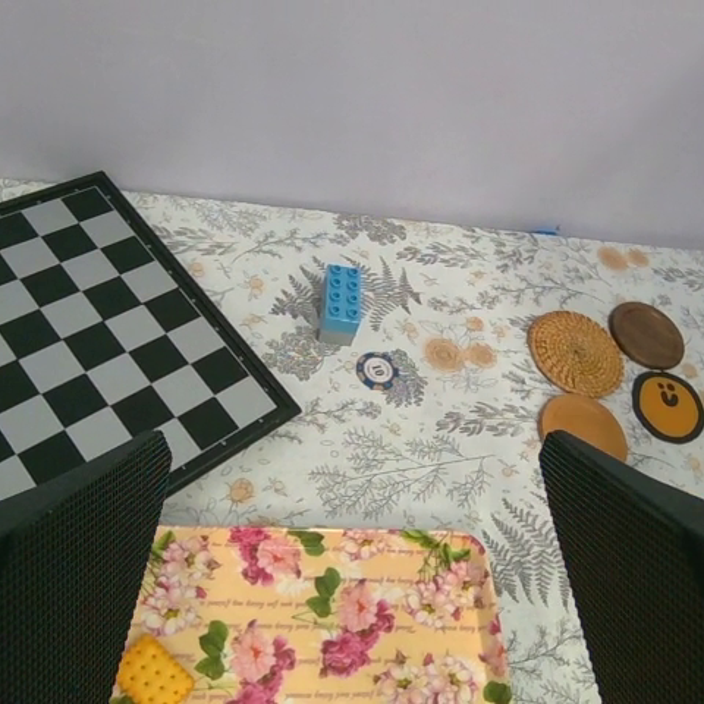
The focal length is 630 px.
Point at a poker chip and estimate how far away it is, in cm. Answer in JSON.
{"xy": [374, 367], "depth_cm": 58.6}
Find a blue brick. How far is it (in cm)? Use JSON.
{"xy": [343, 285], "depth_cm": 58.0}
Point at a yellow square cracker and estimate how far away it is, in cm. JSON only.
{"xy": [154, 668], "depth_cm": 40.0}
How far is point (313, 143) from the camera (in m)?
0.61
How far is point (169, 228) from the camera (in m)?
0.62
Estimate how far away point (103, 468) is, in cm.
11.4
